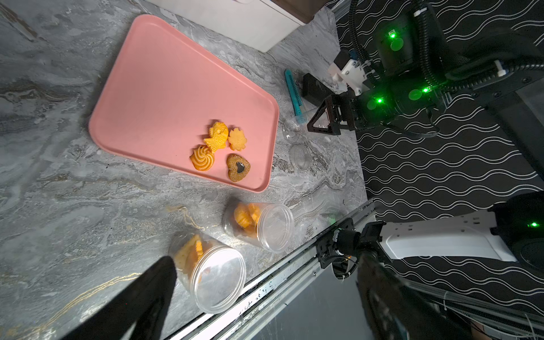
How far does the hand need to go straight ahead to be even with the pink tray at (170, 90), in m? roughly 0.267 m
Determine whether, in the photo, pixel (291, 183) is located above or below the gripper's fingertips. above
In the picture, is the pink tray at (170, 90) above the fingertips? yes
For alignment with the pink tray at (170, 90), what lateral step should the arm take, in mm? 159 mm to the left
